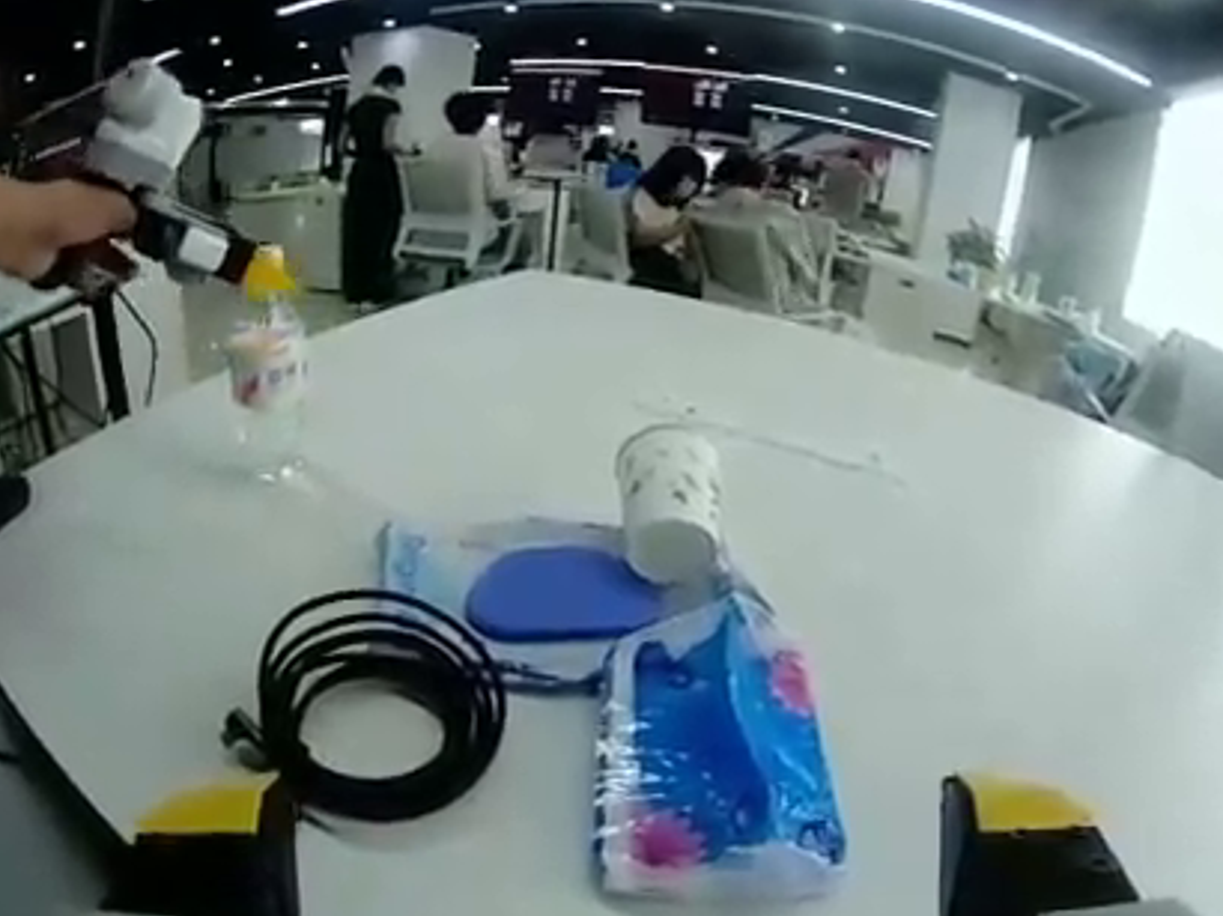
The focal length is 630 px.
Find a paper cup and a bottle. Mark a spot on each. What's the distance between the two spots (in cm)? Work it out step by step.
Paper cup: pixel (669, 496), depth ~ 35.9 cm
Bottle: pixel (263, 350), depth ~ 38.8 cm
Gap across the image ~ 30.0 cm
Depth gap = 38.8 - 35.9 = 2.9 cm
Total distance = sqrt(gap across the image**2 + depth gap**2) = sqrt(30.0**2 + 2.9**2) = 30.1 cm
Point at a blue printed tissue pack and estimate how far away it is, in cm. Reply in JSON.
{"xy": [714, 804], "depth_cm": 23.6}
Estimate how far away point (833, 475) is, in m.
0.561
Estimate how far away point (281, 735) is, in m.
0.235
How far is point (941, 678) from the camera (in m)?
0.339
